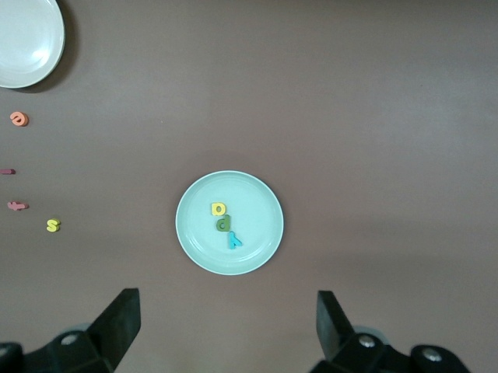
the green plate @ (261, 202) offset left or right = 33 mm right.
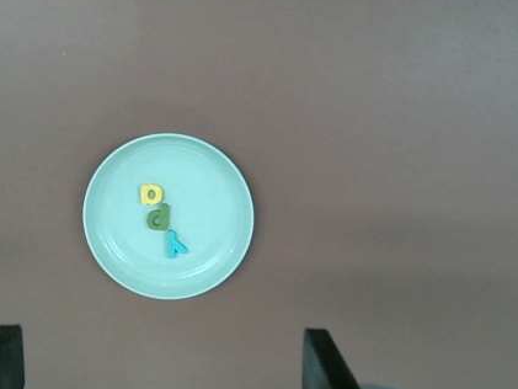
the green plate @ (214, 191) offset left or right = 33 mm right.
